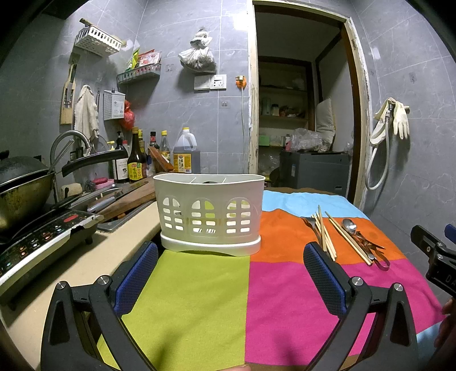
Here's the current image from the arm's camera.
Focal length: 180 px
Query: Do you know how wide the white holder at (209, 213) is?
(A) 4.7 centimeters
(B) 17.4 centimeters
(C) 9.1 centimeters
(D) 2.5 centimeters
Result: B
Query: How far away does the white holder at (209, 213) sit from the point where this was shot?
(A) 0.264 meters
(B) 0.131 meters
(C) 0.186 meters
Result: A
